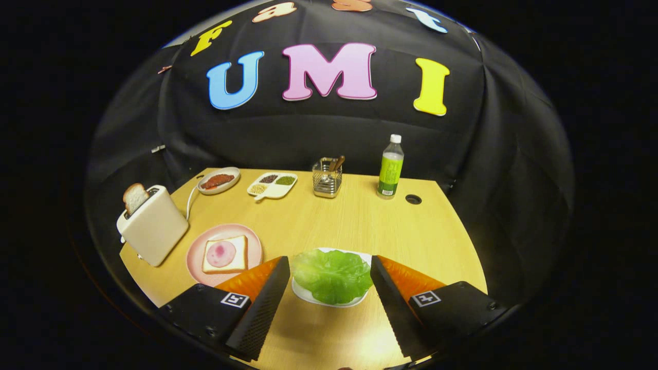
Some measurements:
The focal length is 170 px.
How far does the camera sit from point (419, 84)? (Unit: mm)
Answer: Along the camera's viewing axis, point (419, 84) is 463 mm out.
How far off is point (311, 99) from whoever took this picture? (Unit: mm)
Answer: The depth of point (311, 99) is 563 mm.
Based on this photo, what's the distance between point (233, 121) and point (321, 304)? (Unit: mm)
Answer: Point (233, 121) and point (321, 304) are 865 mm apart.
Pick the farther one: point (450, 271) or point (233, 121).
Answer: Between point (233, 121) and point (450, 271), the one that lies farther from the camera is point (233, 121).
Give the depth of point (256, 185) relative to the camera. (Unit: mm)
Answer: From the viewpoint of this photo, point (256, 185) is 585 mm away.
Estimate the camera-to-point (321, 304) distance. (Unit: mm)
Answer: Measured from the camera, point (321, 304) is 228 mm away.
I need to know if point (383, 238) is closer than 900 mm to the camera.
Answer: yes
